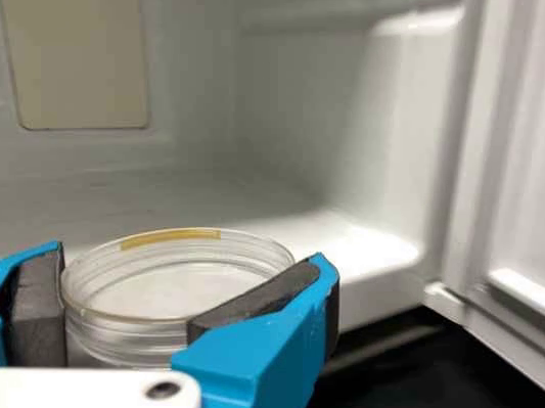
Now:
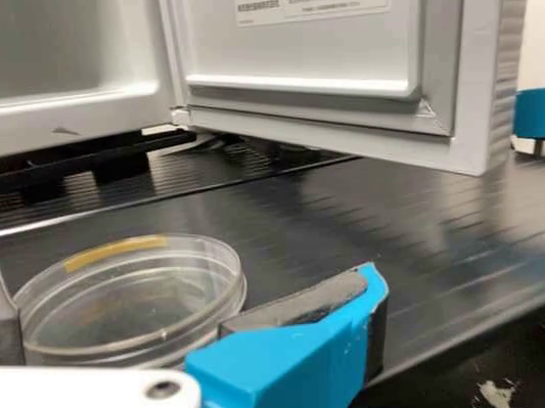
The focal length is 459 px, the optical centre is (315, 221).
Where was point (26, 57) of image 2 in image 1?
[235, 134]
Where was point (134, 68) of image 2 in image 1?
[387, 211]
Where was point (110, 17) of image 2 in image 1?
[368, 129]
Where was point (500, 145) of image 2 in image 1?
out of view
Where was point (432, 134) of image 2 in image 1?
out of view
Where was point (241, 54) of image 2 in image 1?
out of view
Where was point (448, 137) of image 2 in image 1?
out of view
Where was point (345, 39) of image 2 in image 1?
out of view
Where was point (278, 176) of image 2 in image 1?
out of view
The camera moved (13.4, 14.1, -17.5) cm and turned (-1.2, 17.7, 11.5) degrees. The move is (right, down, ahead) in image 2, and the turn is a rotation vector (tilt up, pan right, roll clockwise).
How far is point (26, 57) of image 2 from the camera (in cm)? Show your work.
Match in image 1: (235, 134)
Lens distortion: small
With the camera's turn undone = (235, 134) rotated by (1.2, -17.7, -11.5) degrees = (56, 148)
Disparity in y = 148 - 57 = 91 px
Pixels from centre = 148 - 221 = -73 px
Depth = (focal length · move down - pixels from centre · move ahead) / disparity = (459 · 14.1 - (-73) · (-17.5)) / 91 = (6471.9 - 1277.5) / 91 = 5194.4 / 91 = 57.1 cm
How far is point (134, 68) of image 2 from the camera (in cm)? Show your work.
Match in image 1: (387, 211)
Lens distortion: small
With the camera's turn undone = (387, 211) rotated by (1.2, -17.7, -11.5) degrees = (241, 201)
Disparity in y = 201 - 68 = 133 px
Pixels from centre = 201 - 221 = -20 px
Depth = (focal length · move down - pixels from centre · move ahead) / disparity = (459 · 14.1 - (-20) · (-17.5)) / 133 = (6471.9 - 350) / 133 = 6121.9 / 133 = 46.0 cm
